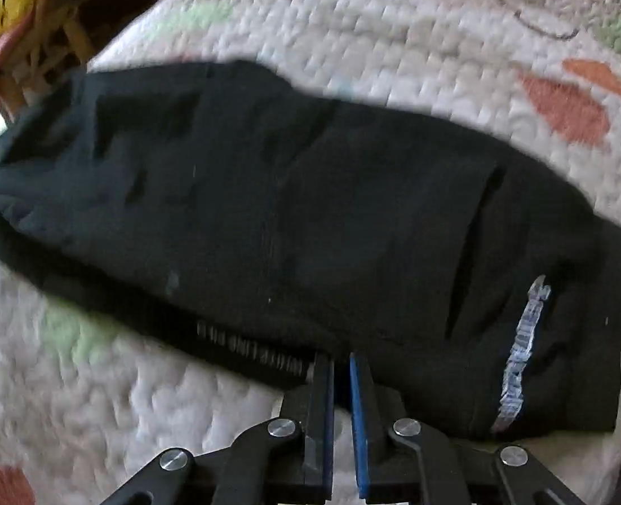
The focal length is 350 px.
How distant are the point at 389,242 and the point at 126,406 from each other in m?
0.153

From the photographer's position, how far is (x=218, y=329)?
0.459 feet

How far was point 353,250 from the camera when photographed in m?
0.137

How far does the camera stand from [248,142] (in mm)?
170

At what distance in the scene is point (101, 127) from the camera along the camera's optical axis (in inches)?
7.63

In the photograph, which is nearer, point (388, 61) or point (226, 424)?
point (226, 424)

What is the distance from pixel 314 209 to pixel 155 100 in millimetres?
137

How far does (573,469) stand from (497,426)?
75 mm

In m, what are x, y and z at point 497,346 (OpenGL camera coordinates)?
(0.072, -0.036, -0.117)

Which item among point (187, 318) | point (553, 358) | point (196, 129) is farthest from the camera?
point (196, 129)

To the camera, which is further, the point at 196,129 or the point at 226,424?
the point at 196,129

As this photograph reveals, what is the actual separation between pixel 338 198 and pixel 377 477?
11.4 cm

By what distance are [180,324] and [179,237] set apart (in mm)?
40

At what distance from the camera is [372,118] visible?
0.164 meters

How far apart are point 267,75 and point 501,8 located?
30.9 centimetres

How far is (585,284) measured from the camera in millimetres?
118

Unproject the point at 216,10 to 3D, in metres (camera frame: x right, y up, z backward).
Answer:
(-0.108, 0.265, -0.302)

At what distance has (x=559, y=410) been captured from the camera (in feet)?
0.347

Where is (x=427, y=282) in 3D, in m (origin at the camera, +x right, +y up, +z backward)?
(0.044, -0.011, -0.126)

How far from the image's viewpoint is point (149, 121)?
0.189m

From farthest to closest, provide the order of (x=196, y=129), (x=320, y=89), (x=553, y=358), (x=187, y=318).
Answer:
(x=320, y=89) → (x=196, y=129) → (x=187, y=318) → (x=553, y=358)

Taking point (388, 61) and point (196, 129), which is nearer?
point (196, 129)

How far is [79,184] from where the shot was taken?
18.0 cm
